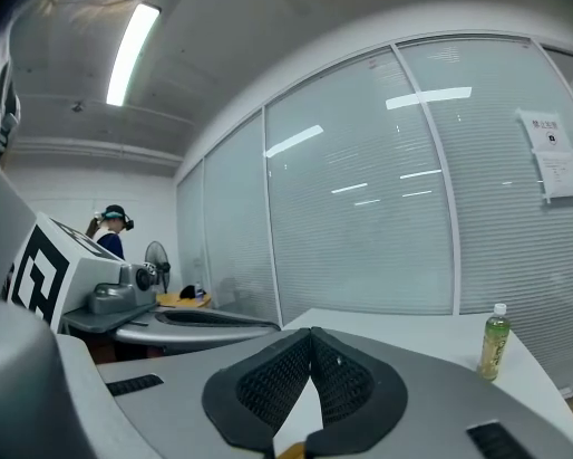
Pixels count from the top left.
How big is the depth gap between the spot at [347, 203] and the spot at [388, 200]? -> 5.2 inches
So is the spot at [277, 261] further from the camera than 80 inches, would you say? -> no
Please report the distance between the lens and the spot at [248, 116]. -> 55.1 inches
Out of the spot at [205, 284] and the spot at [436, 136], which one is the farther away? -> the spot at [205, 284]
